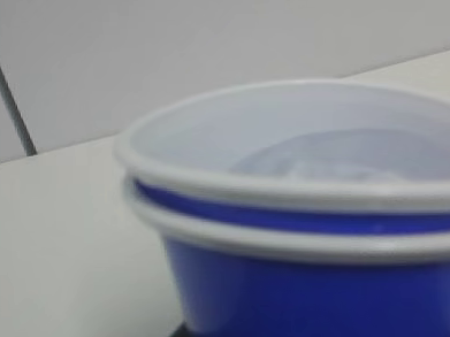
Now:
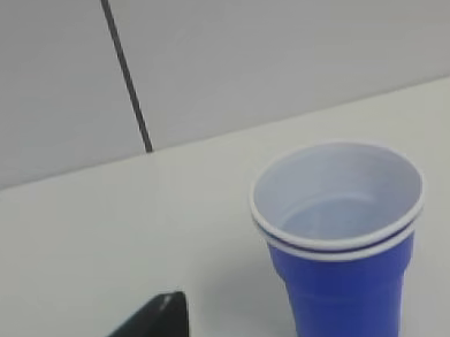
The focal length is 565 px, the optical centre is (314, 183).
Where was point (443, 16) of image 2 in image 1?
out of view
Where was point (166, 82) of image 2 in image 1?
[45, 43]
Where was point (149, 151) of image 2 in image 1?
[30, 154]
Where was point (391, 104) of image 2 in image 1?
[395, 81]
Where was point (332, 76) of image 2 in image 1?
[308, 40]
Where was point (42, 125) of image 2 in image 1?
out of view
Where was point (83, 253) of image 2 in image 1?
out of view
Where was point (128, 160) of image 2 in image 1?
out of view
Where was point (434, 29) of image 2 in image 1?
out of view
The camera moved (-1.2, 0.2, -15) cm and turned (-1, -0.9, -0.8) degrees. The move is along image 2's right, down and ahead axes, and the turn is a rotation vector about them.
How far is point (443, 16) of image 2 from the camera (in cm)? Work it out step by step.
Same point in image 1: out of view, so can't triangulate
Depth by eye ≈ 47.5 cm
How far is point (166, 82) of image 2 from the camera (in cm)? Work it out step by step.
Same point in image 1: (45, 43)
Lens distortion: small
Corrected for the turn = (45, 43) rotated by (1, 0.9, 0.8) degrees = (57, 30)
Disparity in x = 57 - 166 = -109 px
Pixels from centre = 57 - 314 = -257 px
Depth = (focal length · move right - pixels from centre · move ahead) / disparity = (565 · (-1.2) - (-257) · (-15)) / (-109) = (-678 - 3855) / (-109) = -4533 / (-109) = 41.6 cm
